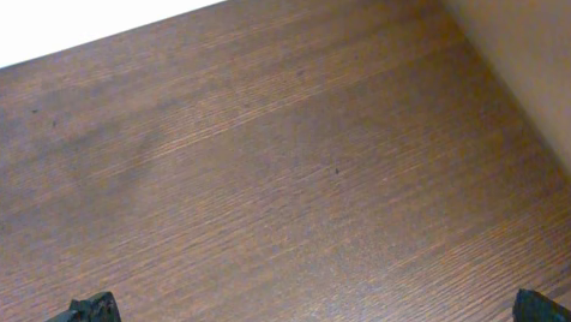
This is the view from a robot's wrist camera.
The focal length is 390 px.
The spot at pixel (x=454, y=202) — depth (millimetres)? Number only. 352
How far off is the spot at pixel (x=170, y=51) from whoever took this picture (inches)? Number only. 15.9
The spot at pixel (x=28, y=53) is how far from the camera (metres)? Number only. 0.386
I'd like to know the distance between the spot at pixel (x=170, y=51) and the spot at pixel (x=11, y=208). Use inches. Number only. 7.9
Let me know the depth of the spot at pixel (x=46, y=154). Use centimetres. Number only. 35.7
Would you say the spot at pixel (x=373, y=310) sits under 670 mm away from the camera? Yes
